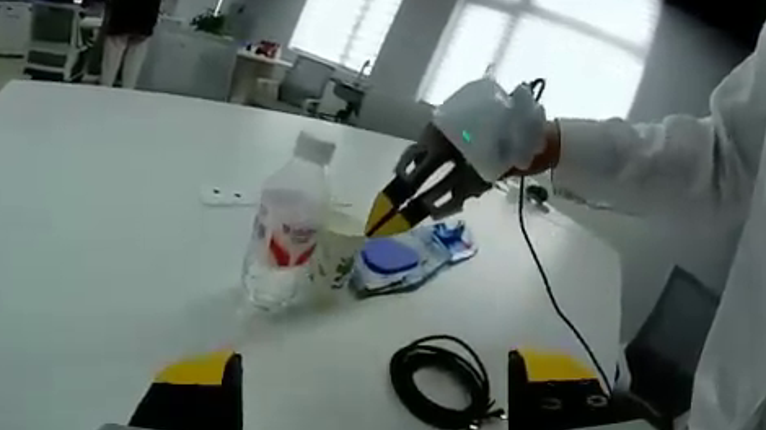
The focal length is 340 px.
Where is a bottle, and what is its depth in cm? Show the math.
Pixel: (294, 196)
Edges: (259, 213), (320, 231)
Span in the image = √((320 − 259)² + (231 − 213)²) = 64 px
Actual span ≈ 5.4 cm
Distance = focal length × actual span / span in the image = 340 × 5.4 / 64 = 28.7 cm
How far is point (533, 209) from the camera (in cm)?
144.9
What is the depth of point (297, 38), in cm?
416.7
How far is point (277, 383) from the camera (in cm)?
24.5
